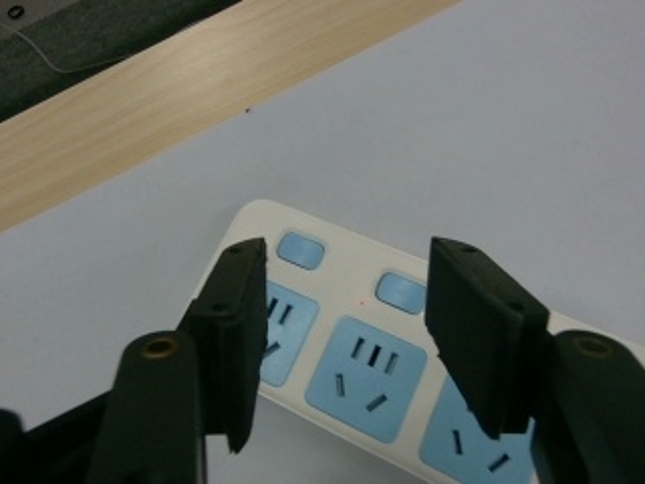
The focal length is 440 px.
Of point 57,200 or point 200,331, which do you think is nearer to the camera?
point 200,331

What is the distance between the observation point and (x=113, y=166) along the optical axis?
0.260 meters

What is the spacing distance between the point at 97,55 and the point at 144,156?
1.200m

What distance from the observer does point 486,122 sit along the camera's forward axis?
0.707 feet

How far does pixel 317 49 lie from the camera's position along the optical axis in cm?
27.0

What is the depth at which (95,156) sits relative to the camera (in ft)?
0.867

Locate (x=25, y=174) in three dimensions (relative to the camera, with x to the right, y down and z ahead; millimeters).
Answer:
(-185, -42, 267)

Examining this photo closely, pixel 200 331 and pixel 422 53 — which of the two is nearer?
pixel 200 331

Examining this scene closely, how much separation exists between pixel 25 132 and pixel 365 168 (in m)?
0.228

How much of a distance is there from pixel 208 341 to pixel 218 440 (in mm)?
129

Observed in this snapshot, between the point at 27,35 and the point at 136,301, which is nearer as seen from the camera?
the point at 136,301

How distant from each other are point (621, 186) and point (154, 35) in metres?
1.318

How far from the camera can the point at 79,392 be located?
0.193m

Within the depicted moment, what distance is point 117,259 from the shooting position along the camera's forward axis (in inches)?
8.44

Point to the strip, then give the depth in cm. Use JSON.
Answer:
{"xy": [369, 374], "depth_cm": 15.3}

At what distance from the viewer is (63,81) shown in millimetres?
1201

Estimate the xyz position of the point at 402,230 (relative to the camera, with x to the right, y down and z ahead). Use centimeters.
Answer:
(3.6, -0.5, 20.2)

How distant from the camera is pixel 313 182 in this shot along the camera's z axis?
216mm
